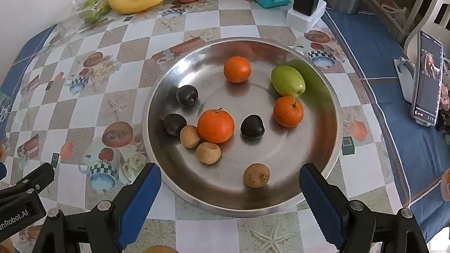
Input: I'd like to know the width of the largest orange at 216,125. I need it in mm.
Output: 40
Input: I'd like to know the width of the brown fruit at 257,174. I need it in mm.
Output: 27
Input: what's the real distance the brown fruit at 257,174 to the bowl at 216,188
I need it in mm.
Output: 48
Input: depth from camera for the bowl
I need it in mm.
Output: 201
